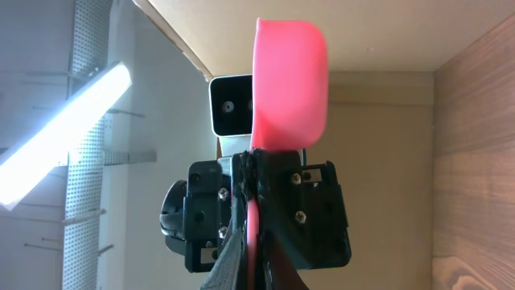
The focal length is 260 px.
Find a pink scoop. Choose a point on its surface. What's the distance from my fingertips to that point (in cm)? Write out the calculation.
Where the fingertips would meet: pixel (254, 240), depth ≈ 9.5 cm
Pink scoop: pixel (290, 72), depth ≈ 11.7 cm
Forward = object depth - fingertip depth = 11.7 - 9.5 = 2.2 cm
Right of the fingertips ≈ 1.6 cm
Down from the fingertips ≈ -6.7 cm
Distance = √(forward² + right² + down²) = √(2.2² + 1.6² + (-6.7)²) = 7.2 cm
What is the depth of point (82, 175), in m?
1.874
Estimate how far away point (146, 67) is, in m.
2.303
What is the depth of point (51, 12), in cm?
171.9
